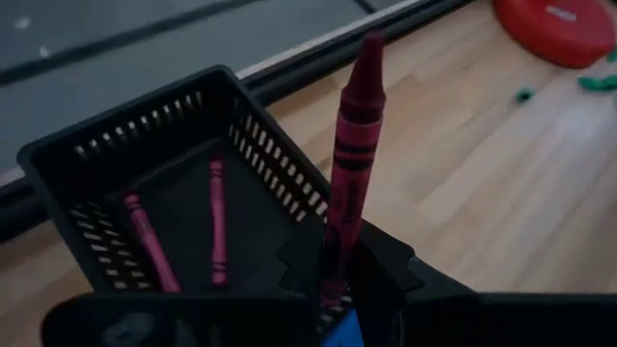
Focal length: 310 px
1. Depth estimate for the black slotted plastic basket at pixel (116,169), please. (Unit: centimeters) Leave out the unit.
18.1
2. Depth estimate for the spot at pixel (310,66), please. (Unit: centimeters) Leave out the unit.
25.2
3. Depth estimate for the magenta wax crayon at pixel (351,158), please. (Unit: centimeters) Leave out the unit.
7.1
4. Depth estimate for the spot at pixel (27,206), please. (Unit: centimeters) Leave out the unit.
16.6
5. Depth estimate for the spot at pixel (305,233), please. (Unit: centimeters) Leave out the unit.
8.7
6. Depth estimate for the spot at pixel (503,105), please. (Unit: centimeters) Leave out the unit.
31.0
